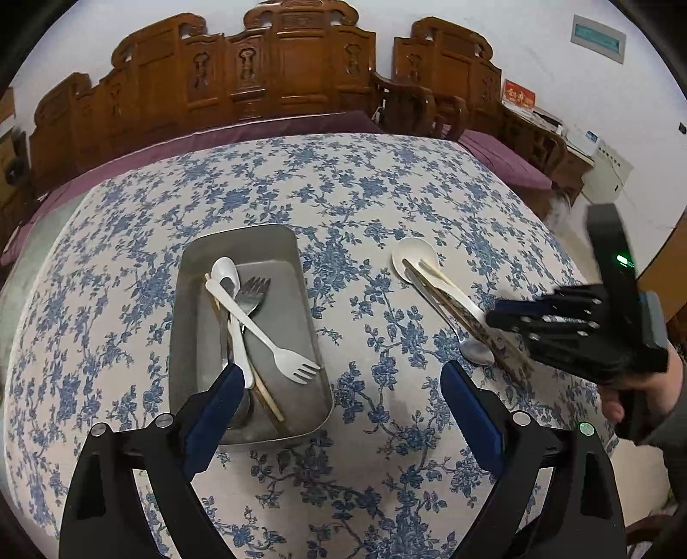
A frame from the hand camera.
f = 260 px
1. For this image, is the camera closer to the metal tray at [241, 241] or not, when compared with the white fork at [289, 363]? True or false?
False.
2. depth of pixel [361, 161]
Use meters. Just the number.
0.486
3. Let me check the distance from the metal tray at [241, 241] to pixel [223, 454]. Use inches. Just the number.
8.5
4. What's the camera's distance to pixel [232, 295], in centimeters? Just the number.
26.6
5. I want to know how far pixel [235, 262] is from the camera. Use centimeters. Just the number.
29.2
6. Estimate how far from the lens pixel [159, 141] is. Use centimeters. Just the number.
87.6
